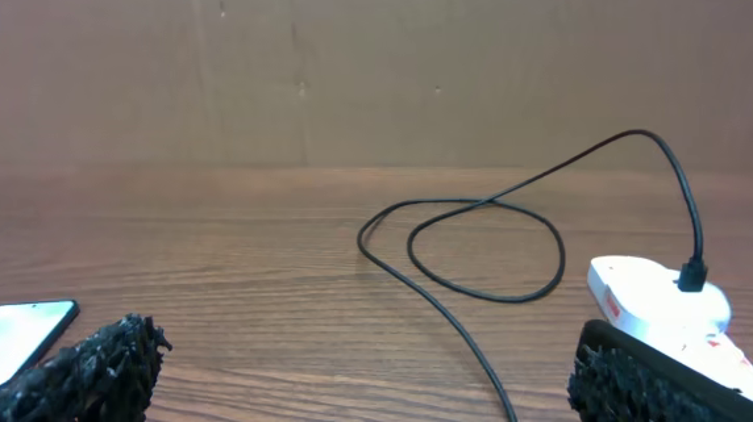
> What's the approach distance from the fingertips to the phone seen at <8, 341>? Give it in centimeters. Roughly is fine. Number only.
18
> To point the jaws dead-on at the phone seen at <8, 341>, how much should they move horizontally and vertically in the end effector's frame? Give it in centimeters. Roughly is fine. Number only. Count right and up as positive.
[-29, -18]
